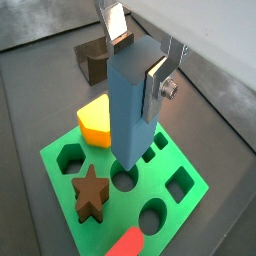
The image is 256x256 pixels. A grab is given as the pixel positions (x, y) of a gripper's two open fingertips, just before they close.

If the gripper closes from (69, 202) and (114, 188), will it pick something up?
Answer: Yes

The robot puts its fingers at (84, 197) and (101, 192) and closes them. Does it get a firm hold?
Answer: No

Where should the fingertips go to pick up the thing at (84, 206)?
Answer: [[69, 204], [115, 186]]

